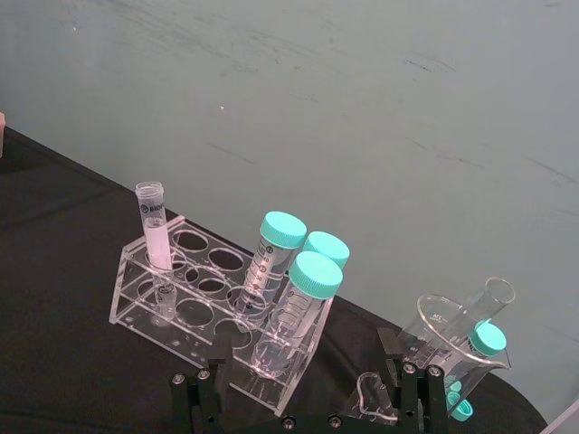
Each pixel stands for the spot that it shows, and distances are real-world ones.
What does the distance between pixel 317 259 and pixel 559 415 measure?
0.886m

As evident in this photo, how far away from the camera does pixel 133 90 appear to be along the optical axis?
80.0 cm

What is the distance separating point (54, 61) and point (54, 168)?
551mm

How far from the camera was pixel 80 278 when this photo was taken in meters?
0.311

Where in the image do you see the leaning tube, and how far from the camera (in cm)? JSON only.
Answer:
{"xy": [155, 237], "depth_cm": 25.2}

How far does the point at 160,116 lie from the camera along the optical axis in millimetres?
804

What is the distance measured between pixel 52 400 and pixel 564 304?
83.5cm

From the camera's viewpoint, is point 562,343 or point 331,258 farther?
point 562,343

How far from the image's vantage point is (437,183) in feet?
2.246

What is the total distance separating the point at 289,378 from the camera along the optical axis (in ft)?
0.838

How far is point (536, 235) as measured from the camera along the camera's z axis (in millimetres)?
663

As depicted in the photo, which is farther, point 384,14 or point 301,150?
point 301,150

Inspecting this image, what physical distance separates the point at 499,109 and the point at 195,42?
0.593m

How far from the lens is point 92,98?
0.834 meters

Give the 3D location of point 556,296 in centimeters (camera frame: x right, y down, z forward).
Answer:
(52.5, 15.4, 69.0)

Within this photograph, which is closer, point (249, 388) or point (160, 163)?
point (249, 388)

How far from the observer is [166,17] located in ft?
2.374

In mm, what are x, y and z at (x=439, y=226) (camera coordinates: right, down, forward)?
(303, 18, 713)
